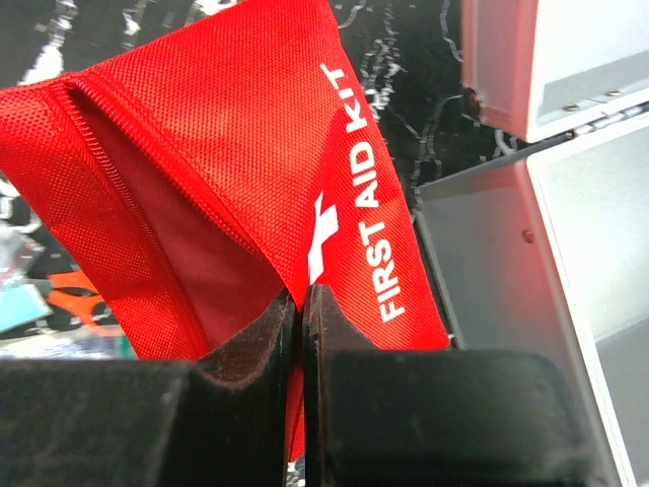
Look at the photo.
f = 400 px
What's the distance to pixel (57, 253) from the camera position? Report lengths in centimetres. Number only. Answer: 22.2
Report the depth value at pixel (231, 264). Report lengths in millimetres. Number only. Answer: 134
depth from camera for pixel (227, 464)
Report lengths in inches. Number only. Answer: 2.0
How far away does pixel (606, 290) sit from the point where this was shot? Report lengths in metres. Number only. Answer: 0.297
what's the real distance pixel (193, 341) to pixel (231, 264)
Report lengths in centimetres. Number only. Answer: 3.7
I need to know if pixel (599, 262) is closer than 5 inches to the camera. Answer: No.
